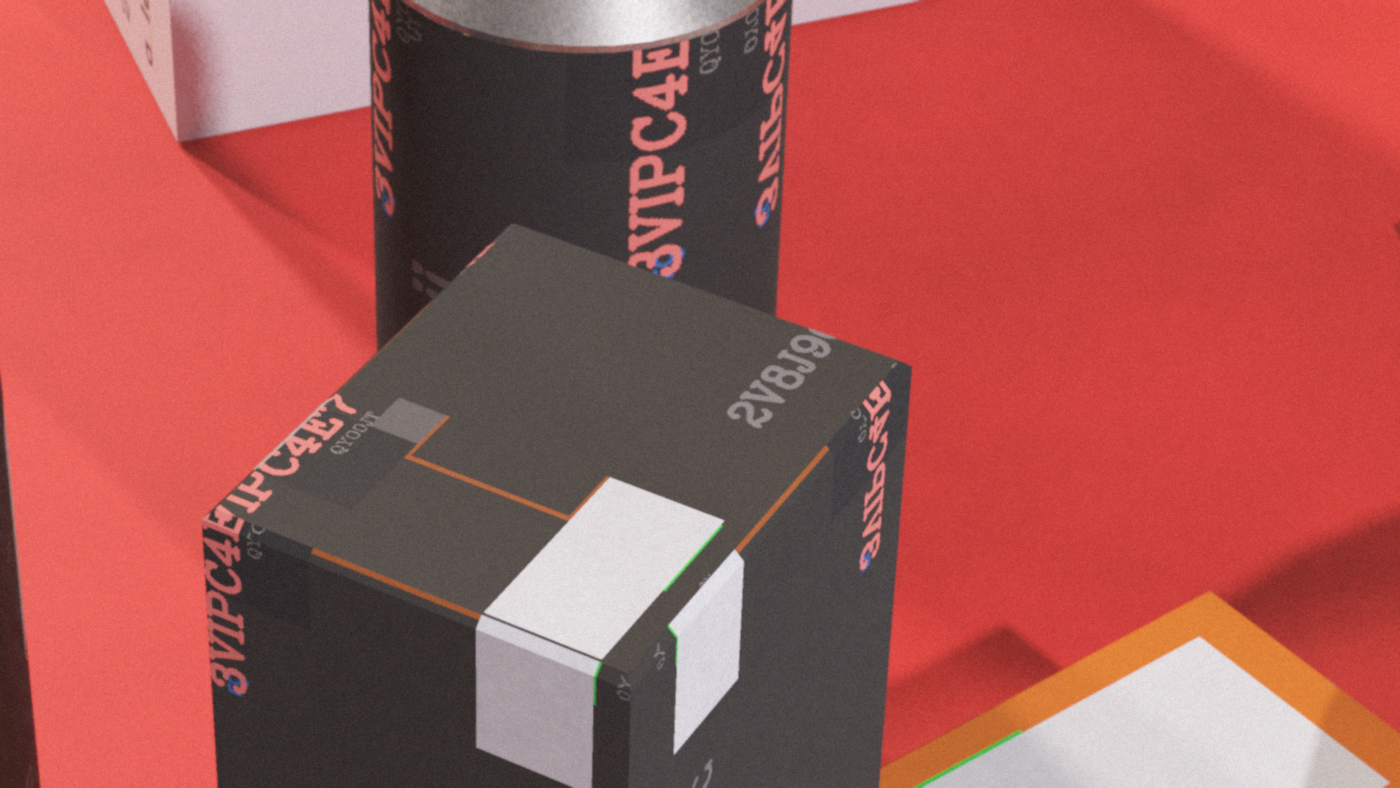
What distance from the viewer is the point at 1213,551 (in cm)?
61.0

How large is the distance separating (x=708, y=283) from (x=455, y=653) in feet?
0.69

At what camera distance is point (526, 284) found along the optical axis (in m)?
0.33

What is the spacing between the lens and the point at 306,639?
0.31 meters

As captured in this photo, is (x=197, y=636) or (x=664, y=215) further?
(x=197, y=636)

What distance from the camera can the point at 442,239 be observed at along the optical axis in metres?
0.50

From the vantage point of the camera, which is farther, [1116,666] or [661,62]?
[1116,666]

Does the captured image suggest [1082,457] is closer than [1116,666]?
No

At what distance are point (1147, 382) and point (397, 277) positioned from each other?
0.17 m

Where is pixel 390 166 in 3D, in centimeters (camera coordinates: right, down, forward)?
(-3.9, -2.9, 50.4)

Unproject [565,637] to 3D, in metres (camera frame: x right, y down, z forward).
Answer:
(-0.010, 0.018, 0.295)

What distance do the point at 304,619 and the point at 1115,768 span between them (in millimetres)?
226

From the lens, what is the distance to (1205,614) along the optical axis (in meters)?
0.54

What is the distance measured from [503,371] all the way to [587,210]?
0.17 meters

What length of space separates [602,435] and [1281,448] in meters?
0.33

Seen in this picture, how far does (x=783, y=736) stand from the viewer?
0.33m

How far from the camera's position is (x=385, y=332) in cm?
52.3

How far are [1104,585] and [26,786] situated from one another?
8.32 inches

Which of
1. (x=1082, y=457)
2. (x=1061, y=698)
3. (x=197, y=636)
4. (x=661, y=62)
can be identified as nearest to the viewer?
(x=661, y=62)

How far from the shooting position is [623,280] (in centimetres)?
33.0

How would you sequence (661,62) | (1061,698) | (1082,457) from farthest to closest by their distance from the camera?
(1082,457) > (1061,698) > (661,62)

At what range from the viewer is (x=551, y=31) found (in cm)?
47.7

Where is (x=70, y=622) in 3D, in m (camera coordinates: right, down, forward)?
(-0.092, 0.033, 0.589)
